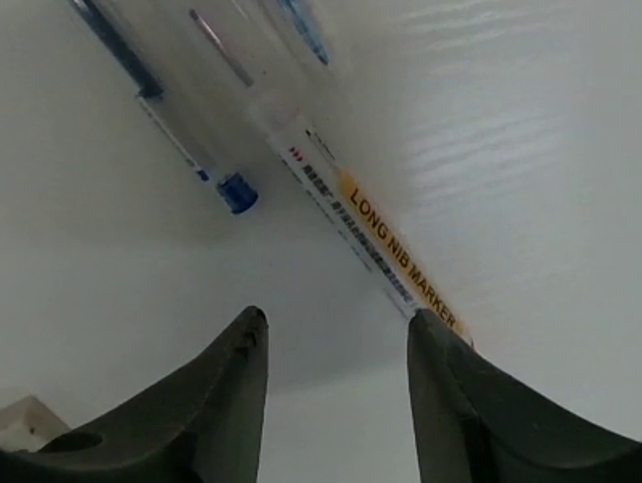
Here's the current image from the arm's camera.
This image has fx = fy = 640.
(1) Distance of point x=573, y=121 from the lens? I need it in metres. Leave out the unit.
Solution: 0.154
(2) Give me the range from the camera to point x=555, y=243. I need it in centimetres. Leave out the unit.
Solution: 17.2
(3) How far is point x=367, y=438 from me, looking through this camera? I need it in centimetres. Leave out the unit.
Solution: 21.0
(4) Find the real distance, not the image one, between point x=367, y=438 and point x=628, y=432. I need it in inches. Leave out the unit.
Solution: 3.5
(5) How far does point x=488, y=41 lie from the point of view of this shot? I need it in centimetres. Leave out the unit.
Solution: 14.3
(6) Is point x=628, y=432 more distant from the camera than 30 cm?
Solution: No
